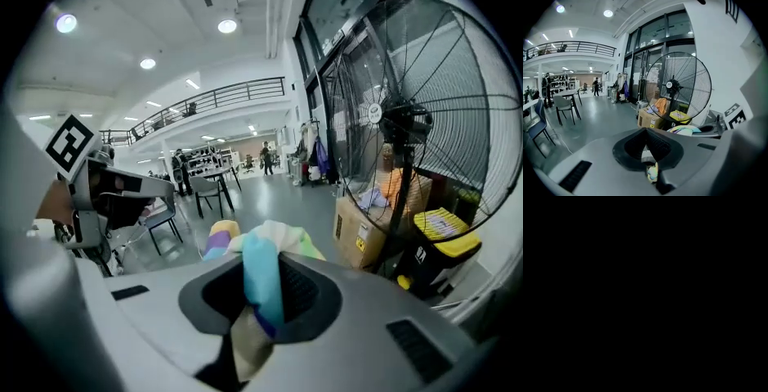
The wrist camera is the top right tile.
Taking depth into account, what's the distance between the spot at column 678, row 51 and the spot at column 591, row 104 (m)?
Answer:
The estimated distance from the spot at column 591, row 104 to the spot at column 678, row 51 is 3.88 m.
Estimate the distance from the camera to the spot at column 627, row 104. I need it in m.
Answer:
From where the picture was taken, the spot at column 627, row 104 is about 2.63 m away.
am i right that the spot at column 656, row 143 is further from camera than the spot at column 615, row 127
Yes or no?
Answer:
no
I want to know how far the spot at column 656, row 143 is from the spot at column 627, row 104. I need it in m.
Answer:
The distance from the spot at column 656, row 143 to the spot at column 627, row 104 is 2.69 m.
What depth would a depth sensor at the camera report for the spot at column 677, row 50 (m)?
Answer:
In this image, the depth of the spot at column 677, row 50 is roughly 1.29 m.
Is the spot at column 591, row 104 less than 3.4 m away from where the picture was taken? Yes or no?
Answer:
yes
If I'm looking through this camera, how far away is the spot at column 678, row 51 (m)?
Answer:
The z-distance from the camera to the spot at column 678, row 51 is 1.28 m.
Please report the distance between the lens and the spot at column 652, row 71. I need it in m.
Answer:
Relative to the camera, the spot at column 652, row 71 sits at a depth of 1.86 m.
